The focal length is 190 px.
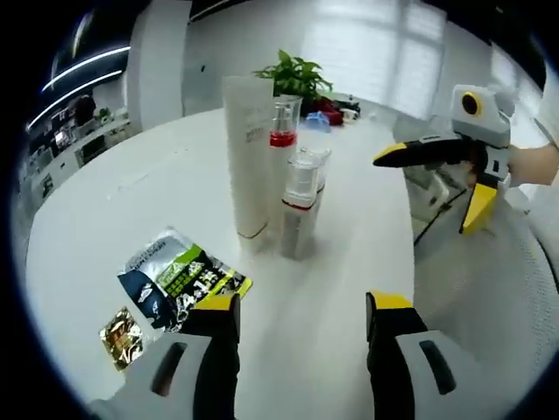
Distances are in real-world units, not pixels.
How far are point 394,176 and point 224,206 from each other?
0.44 metres

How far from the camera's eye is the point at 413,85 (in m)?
1.37

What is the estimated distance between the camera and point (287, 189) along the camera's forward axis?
6.58 inches

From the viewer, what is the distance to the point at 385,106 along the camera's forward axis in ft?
5.46

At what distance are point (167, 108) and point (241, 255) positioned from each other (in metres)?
2.93

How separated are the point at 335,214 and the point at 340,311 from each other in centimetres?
16.2

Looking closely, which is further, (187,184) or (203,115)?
(203,115)

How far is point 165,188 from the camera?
0.977ft

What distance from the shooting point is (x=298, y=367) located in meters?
0.13

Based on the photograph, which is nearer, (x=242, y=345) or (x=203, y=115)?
(x=242, y=345)

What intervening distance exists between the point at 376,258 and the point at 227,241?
204 mm

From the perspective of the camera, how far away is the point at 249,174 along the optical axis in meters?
0.15

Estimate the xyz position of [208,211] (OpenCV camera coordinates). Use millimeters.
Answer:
(-140, -7, 267)

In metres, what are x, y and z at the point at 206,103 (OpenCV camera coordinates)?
(-1.497, -1.834, 2.363)

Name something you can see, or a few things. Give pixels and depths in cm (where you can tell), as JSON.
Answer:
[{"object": "small gold packet", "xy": [123, 328]}, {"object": "potted plant", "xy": [297, 74], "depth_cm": 72.5}, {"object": "dark sachet", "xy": [179, 280], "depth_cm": 17.0}, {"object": "tall white tube", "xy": [247, 153], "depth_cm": 13.7}, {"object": "pump bottle", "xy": [279, 149], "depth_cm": 18.1}]

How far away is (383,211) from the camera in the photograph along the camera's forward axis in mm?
325

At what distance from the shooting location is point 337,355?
0.14 metres

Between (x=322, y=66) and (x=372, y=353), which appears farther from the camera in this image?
(x=322, y=66)
